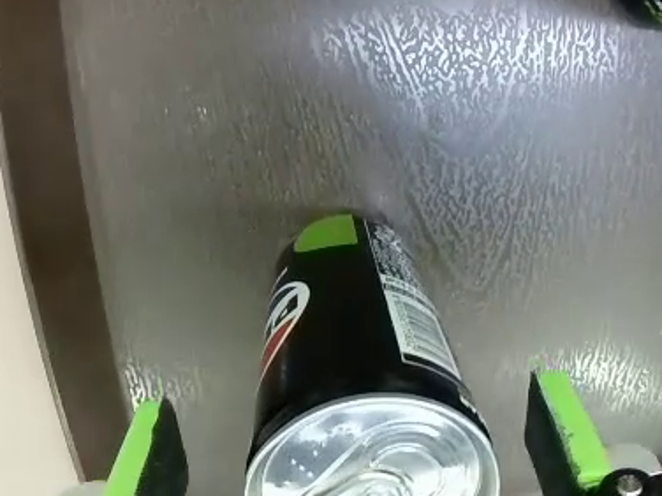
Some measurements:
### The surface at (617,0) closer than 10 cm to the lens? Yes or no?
No.

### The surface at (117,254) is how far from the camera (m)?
0.232 m.

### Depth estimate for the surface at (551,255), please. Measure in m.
0.238 m.

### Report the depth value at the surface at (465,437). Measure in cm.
11.9 cm.

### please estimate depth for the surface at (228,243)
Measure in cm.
23.2 cm.

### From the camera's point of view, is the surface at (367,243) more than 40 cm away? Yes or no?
No.

